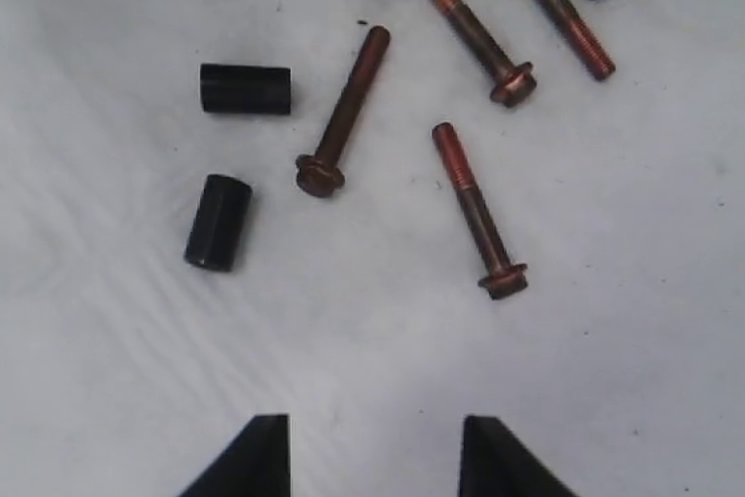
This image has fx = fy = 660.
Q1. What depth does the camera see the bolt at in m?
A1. 0.261 metres

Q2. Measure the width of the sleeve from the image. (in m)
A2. 0.018 metres

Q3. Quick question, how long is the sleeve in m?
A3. 0.035 metres

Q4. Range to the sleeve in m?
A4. 0.238 metres

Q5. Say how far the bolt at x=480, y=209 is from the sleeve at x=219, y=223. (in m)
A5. 0.101 metres

